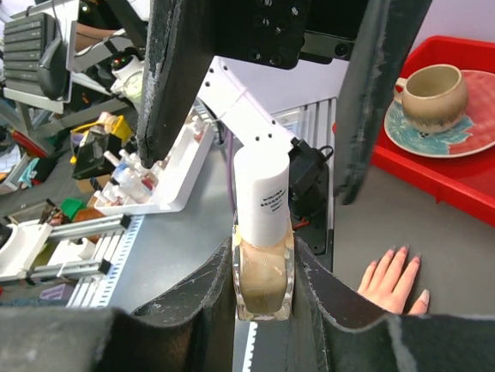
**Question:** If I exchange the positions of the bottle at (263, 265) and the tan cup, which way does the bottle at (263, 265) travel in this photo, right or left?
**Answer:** right

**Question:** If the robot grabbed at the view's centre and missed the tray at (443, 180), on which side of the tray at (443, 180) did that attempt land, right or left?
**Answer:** left

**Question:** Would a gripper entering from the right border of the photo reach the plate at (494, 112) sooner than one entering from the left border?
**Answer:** yes

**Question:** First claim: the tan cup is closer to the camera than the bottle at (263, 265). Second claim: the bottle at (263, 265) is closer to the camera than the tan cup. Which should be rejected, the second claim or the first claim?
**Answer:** the first claim

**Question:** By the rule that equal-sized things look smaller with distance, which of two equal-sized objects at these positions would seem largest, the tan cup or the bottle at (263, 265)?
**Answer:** the bottle

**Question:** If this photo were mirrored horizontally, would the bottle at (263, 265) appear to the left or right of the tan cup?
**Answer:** right

